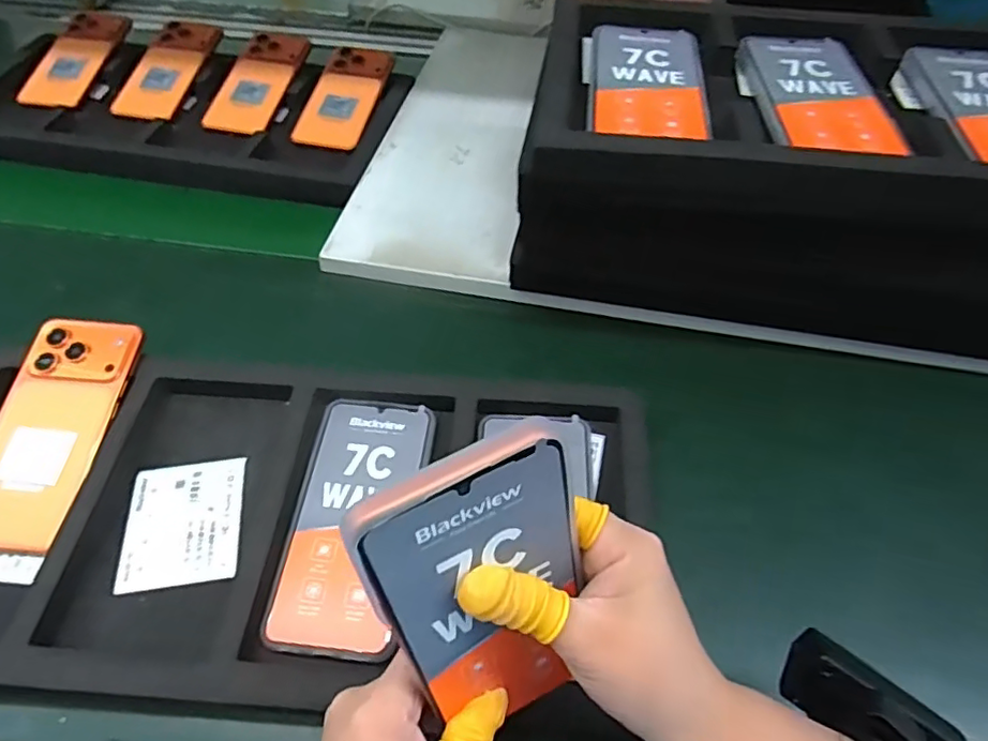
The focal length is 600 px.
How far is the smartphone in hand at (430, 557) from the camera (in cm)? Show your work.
Opposite edges: (519, 421), (519, 710)
Actual size parallel to the image plane ≈ 11.2 cm
Size in the image = 710 − 421 = 289 px
Distance from the camera = focal length × actual size ÷ size in the image = 600 × 11.2 ÷ 289 = 23.3 cm
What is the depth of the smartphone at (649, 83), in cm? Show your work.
Opposite edges: (589, 83), (704, 83)
Actual size parallel to the image plane ≈ 8.1 cm
Size in the image = 704 − 589 = 115 px
Distance from the camera = focal length × actual size ÷ size in the image = 600 × 8.1 ÷ 115 = 42.3 cm
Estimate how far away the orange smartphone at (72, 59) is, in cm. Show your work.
Opposite edges: (105, 12), (40, 107)
Actual size parallel to the image plane ≈ 13.7 cm
Size in the image = √((105 − 40)² + (107 − 12)²) = 115 px
Distance from the camera = focal length × actual size ÷ size in the image = 600 × 13.7 ÷ 115 = 71.5 cm
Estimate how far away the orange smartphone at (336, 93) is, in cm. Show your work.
Opposite edges: (368, 49), (321, 148)
Actual size parallel to the image plane ≈ 12.4 cm
Size in the image = √((368 − 321)² + (148 − 49)²) = 110 px
Distance from the camera = focal length × actual size ÷ size in the image = 600 × 12.4 ÷ 110 = 67.6 cm
